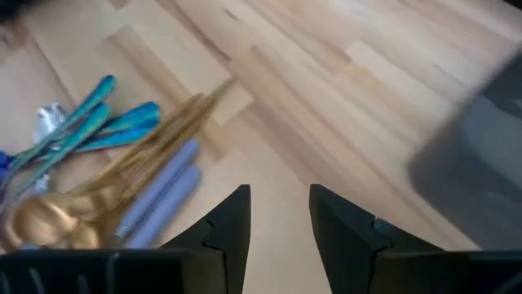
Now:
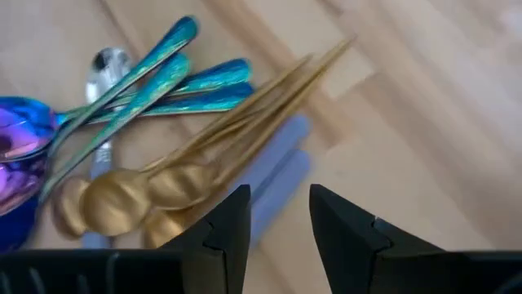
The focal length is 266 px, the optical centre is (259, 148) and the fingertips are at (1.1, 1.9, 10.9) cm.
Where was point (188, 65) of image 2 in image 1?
[109, 111]
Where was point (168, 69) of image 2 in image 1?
[94, 115]
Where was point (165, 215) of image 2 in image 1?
[84, 226]
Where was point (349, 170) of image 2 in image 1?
[231, 178]
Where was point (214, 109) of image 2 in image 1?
[130, 141]
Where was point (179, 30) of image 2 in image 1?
[104, 86]
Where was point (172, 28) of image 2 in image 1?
[98, 85]
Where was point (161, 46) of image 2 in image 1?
[90, 98]
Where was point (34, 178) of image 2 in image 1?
out of view
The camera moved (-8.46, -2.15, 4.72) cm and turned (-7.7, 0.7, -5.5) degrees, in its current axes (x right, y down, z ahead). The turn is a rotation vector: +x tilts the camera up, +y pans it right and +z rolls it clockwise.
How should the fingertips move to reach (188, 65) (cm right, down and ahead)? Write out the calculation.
Match in image 1: (109, 111)
Lens distortion: small
Without the rotation = (109, 111) rotated by (7.7, -0.7, 5.5) degrees = (106, 58)
Parallax in x = 106 - 188 = -82 px
Pixels from centre = 106 - 259 = -153 px
Depth = (focal length · move right - pixels from centre · move ahead) / parallax = (266 · (-8.46) - (-153) · 4.72) / (-82) = (-2250.36 - (-722.16)) / (-82) = -1528.2 / (-82) = 18.6 cm
Right of the camera = (x - centre x) · depth / focal length = (188 - 259) · 18.6 / 266 = -5.0 cm
Down from the camera = (y - centre y) · depth / focal length = (65 - 148) · 18.6 / 266 = -5.8 cm
Offset = (right, down, depth) - fingertips = (-5.0, -5.8, 18.6) - (1.1, 1.9, 10.9) = (-6.1, -7.7, 7.7) cm
Between the fingers? no
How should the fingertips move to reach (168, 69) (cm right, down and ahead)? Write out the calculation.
Match in image 1: (94, 115)
Lens distortion: small
Without the rotation = (94, 115) rotated by (7.7, -0.7, 5.5) degrees = (90, 61)
Parallax in x = 90 - 168 = -78 px
Pixels from centre = 90 - 259 = -169 px
Depth = (focal length · move right - pixels from centre · move ahead) / parallax = (266 · (-8.46) - (-169) · 4.72) / (-78) = (-2250.36 - (-797.68)) / (-78) = -1452.68 / (-78) = 18.6 cm
Right of the camera = (x - centre x) · depth / focal length = (168 - 259) · 18.6 / 266 = -6.4 cm
Down from the camera = (y - centre y) · depth / focal length = (69 - 148) · 18.6 / 266 = -5.5 cm
Offset = (right, down, depth) - fingertips = (-6.4, -5.5, 18.6) - (1.1, 1.9, 10.9) = (-7.5, -7.4, 7.7) cm
Between the fingers? no
